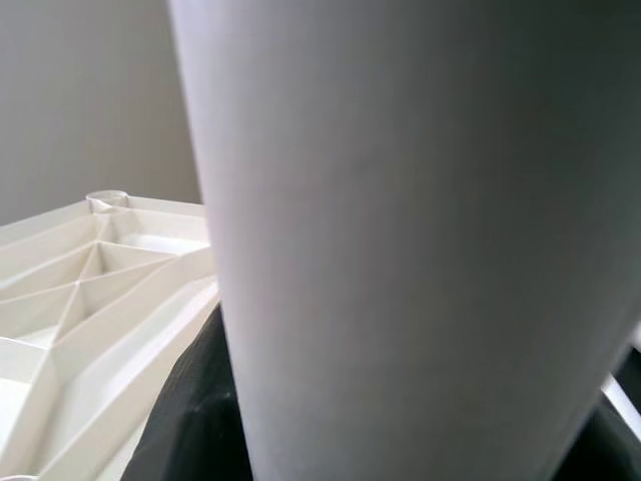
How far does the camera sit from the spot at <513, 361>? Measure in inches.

Around 2.0 inches.

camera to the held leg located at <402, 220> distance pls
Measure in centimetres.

Around 4.5 centimetres.

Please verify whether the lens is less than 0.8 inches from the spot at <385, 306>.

No.

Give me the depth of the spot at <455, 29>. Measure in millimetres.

Around 39 millimetres.

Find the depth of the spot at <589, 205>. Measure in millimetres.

Around 45 millimetres.

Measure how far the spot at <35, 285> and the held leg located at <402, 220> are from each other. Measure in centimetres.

Around 39.9 centimetres.

